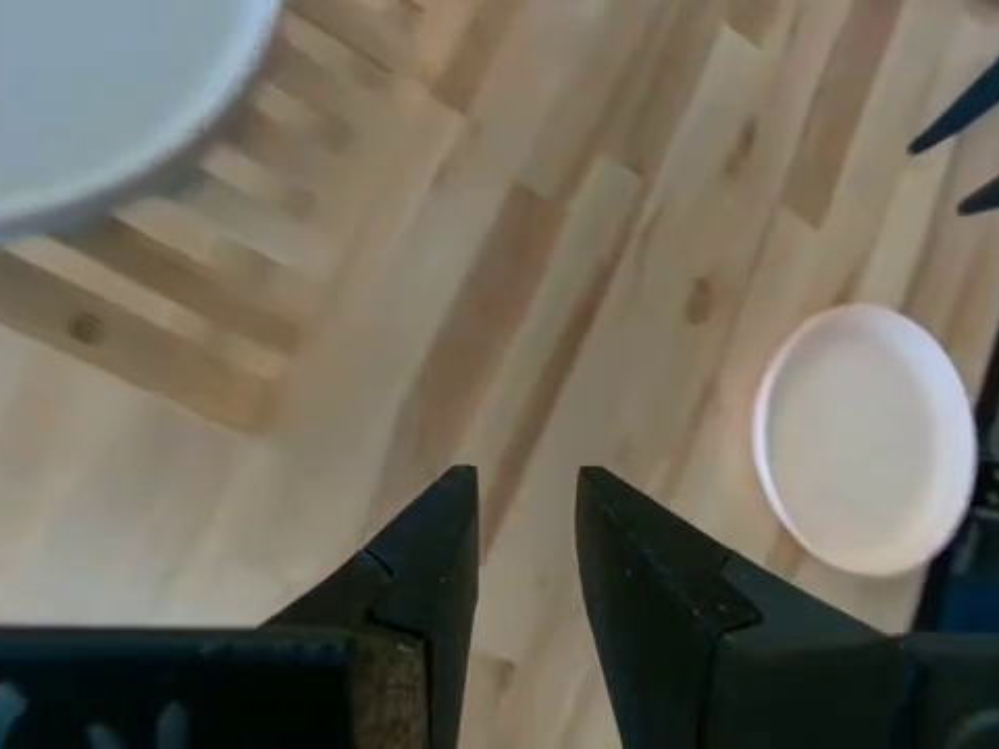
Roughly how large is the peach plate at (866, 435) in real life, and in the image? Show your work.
True span ≈ 19.8 cm
Edges: (864, 304), (864, 575)
Span in the image = 575 - 304 = 271 px
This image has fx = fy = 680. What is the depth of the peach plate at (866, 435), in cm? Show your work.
Distance from the camera = focal length × true span / span in the image = 680 × 19.8 / 271 = 49.7 cm
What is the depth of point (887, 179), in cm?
52.4
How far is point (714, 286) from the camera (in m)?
0.468
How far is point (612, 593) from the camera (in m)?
0.086
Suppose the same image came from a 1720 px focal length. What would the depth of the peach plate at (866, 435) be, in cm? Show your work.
Distance from the camera = focal length × true span / span in the image = 1720 × 19.8 / 271 = 125.7 cm
